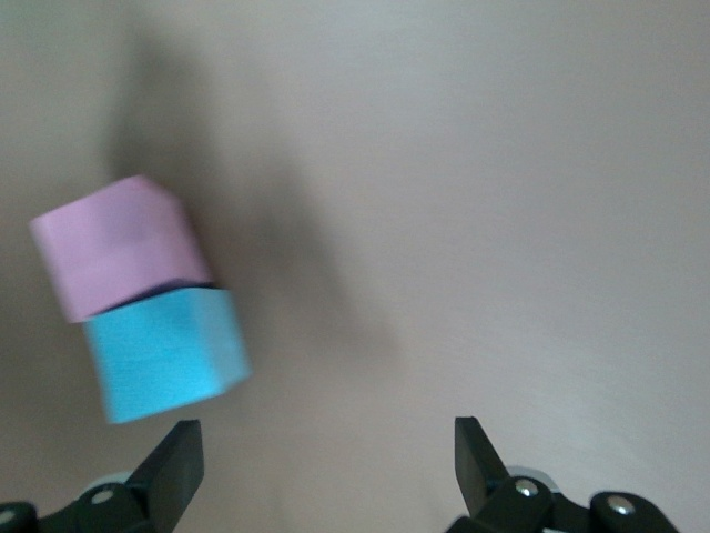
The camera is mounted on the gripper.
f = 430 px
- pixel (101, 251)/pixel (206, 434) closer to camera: pixel (101, 251)
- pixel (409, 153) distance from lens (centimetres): 28.3
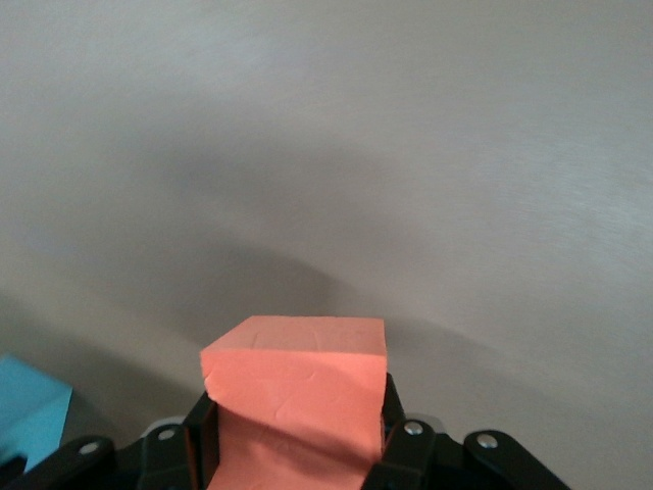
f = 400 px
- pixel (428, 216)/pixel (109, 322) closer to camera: pixel (428, 216)
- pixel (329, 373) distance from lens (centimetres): 12.3
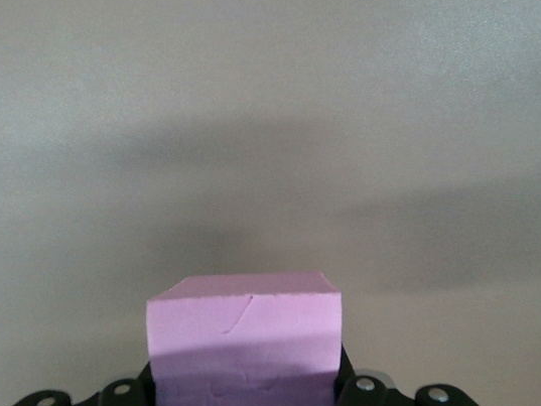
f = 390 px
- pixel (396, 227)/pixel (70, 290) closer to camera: pixel (396, 227)
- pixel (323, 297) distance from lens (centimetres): 11.7
